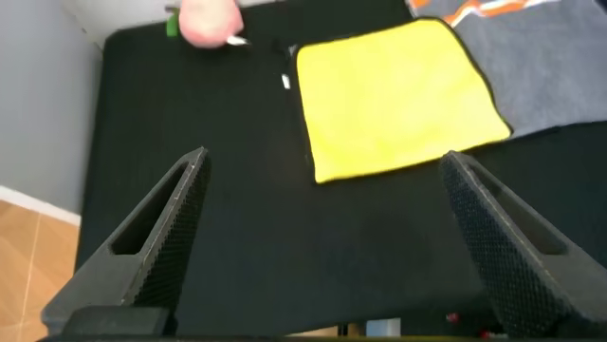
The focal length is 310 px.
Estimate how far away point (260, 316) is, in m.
0.385
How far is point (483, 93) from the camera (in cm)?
47.1
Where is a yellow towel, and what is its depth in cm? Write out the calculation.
Position in the image: (399, 107)
Edge pixels: (305, 118), (480, 77)
Apparent size = √((480 - 305)² + (118 - 77)²) = 180 px
Actual size ≈ 28.7 cm
Depth = focal length · actual size / apparent size = 310 · 28.7 / 180 = 49.4 cm
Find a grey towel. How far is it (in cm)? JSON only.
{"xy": [536, 44], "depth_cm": 51.5}
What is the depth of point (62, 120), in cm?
48.3
